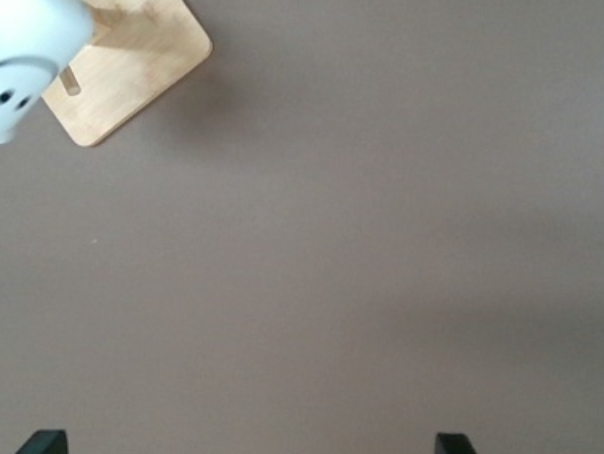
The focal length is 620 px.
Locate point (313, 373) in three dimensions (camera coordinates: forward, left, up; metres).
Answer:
(0.596, -0.011, -0.141)

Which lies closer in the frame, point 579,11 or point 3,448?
point 579,11

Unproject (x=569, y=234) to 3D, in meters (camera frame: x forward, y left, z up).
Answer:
(0.562, -0.241, -0.007)

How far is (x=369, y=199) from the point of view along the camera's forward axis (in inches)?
22.57

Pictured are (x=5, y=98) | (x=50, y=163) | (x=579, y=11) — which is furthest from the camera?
(x=50, y=163)

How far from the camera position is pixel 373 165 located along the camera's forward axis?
57.0 cm

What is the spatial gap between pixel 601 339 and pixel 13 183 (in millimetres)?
577

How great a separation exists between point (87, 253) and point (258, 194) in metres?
0.18

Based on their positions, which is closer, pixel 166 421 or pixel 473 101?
pixel 473 101

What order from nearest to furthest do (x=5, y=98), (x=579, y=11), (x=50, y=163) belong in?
(x=5, y=98) → (x=579, y=11) → (x=50, y=163)

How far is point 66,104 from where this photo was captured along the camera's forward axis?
577 mm

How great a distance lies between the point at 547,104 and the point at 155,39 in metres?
0.36

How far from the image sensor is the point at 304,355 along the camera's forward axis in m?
0.59

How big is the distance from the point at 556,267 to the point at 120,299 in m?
0.41

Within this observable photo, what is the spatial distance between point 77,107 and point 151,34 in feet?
0.32

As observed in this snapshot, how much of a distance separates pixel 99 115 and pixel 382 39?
0.884 ft

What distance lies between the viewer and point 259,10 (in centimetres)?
56.3

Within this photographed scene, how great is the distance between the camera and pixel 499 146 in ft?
1.83

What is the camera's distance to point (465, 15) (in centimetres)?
54.8

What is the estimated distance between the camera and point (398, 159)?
1.861 feet

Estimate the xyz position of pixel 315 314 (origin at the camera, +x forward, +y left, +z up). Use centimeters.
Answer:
(58.9, -1.3, -8.3)

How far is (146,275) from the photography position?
599mm

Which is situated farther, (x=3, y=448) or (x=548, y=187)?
(x=3, y=448)
